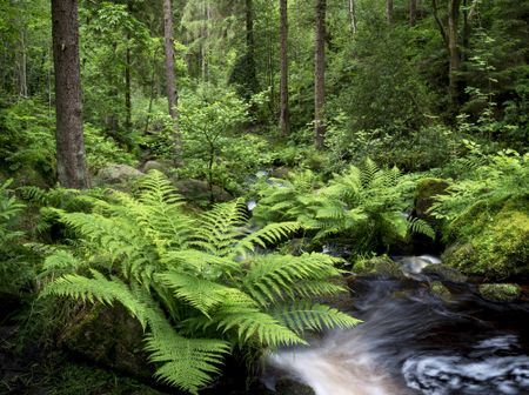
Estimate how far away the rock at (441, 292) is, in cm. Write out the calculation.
Opposite edges: (431, 282), (449, 300)
Real size ≈ 36.1 cm
Size in pixels = √((449 - 431)² + (300 - 282)²) = 25 px
Focal length ≈ 450 px
Depth = focal length × real size / size in pixels = 450 × 36.1 / 25 = 649.8 cm
